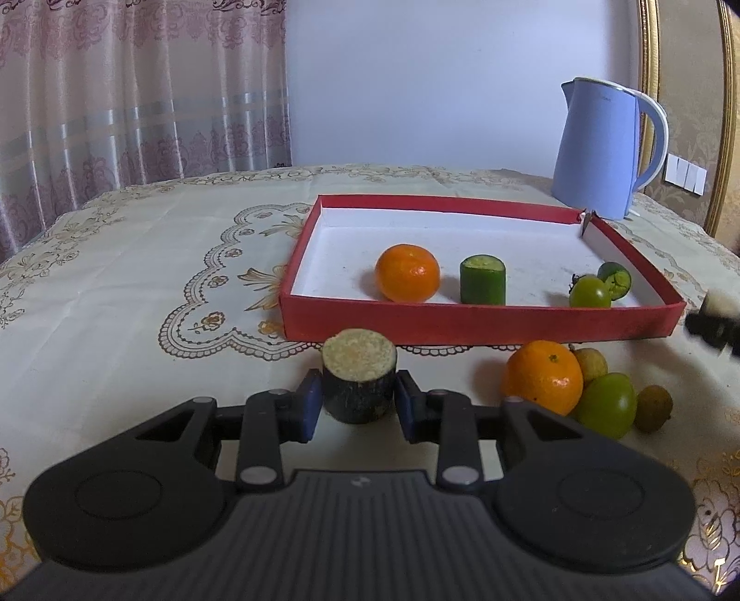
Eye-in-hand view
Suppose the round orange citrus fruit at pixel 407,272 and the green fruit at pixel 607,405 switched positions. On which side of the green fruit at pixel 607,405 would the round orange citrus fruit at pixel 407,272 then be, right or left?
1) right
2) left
1
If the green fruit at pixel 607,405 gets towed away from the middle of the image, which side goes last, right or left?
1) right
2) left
2
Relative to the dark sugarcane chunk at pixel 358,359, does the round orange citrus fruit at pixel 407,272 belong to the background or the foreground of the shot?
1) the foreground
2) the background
2
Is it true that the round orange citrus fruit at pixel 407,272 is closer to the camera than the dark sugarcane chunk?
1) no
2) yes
1
